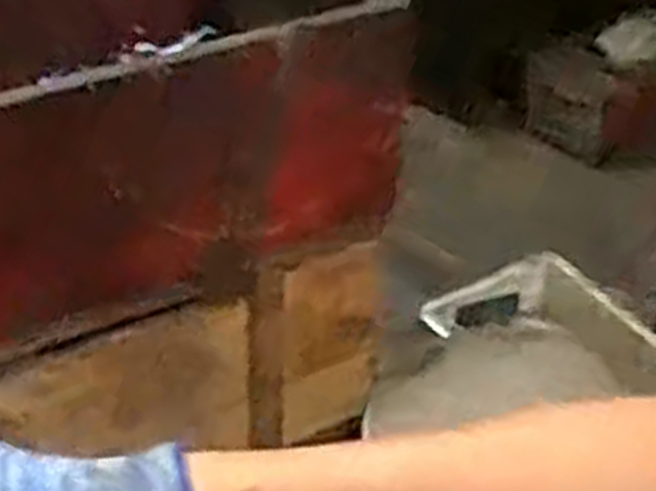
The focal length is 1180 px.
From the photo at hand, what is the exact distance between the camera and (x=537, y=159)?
2.723 metres

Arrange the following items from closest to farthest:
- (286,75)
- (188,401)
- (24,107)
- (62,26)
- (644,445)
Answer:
(644,445) → (24,107) → (286,75) → (188,401) → (62,26)

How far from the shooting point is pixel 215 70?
24.17 inches

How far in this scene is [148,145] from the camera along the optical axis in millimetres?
624

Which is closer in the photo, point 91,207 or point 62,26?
point 91,207

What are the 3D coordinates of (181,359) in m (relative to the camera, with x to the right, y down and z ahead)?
(-0.089, 0.069, 0.712)

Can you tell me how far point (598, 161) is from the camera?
9.004ft

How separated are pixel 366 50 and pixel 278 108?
0.064 metres

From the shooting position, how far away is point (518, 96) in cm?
265.7

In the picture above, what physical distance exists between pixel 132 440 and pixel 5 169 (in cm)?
20.9

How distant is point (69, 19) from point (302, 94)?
0.236 metres

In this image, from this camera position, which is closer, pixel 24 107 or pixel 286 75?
pixel 24 107

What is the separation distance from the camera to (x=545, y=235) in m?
2.837

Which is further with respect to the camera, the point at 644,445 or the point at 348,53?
the point at 348,53

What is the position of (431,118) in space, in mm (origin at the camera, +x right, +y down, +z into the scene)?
(224, -278, 2672)

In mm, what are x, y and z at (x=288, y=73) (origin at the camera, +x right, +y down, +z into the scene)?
(-22, -91, 641)

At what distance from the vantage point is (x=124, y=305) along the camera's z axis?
0.675m

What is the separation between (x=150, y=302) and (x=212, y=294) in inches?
1.59

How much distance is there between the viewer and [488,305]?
928 millimetres

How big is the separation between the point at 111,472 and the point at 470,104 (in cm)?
235.5

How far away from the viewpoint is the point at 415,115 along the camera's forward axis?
265.5cm

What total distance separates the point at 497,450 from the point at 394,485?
0.104 feet

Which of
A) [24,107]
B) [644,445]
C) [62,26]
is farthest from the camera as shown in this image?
[62,26]
